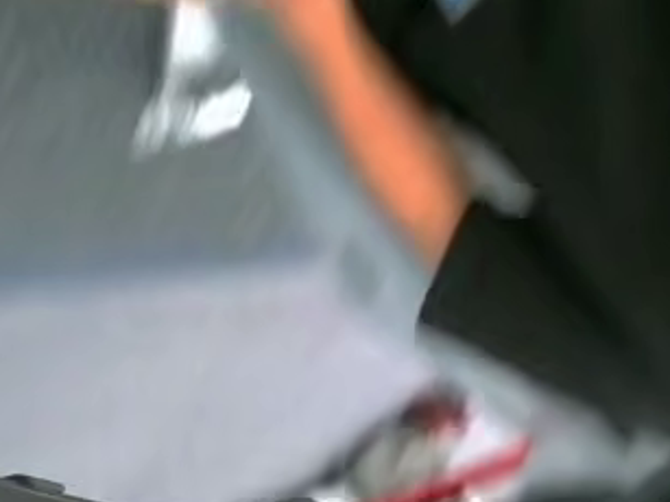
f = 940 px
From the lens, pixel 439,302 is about 762 mm away.
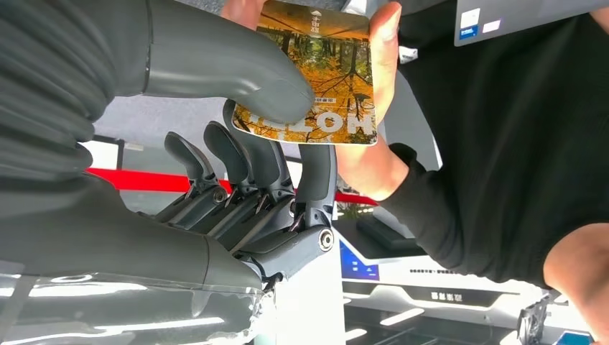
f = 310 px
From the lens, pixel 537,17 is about 327 mm away.
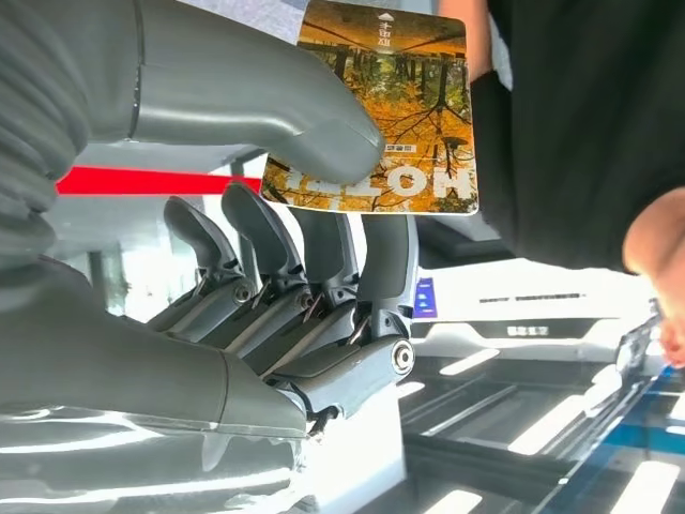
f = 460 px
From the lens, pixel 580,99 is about 606 mm away.
